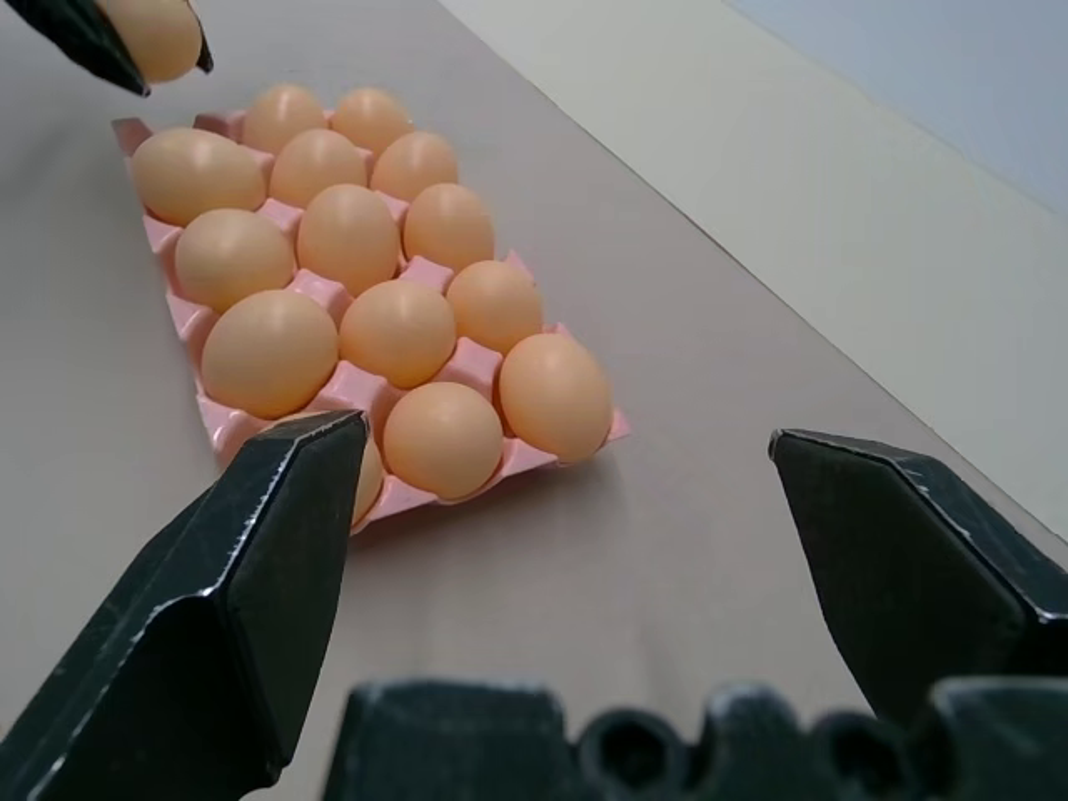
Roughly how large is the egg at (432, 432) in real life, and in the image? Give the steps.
True span ≈ 3.8 cm
Edge pixels: (392, 412), (498, 465)
Span in pixels = √((498 - 392)² + (465 - 412)²) = 119 px
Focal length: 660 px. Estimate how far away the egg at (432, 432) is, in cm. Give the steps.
Depth = focal length × true span / span in pixels = 660 × 3.8 / 119 = 21.1 cm
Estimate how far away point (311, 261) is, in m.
0.254
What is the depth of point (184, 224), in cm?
25.3
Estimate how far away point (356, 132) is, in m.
0.324
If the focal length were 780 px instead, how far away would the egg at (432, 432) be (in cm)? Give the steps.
Depth = focal length × true span / span in pixels = 780 × 3.8 / 119 = 24.9 cm
